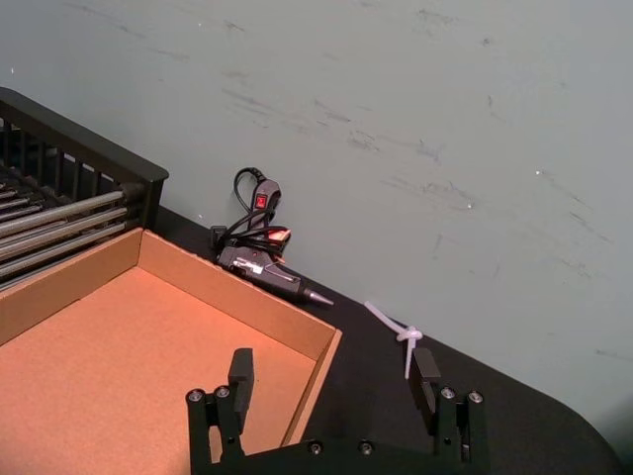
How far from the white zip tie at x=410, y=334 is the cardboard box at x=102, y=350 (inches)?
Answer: 10.5 in
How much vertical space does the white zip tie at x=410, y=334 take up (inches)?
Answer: 0.9 in
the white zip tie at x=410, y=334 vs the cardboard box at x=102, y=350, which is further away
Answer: The white zip tie
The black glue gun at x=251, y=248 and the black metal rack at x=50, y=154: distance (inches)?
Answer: 8.4 in
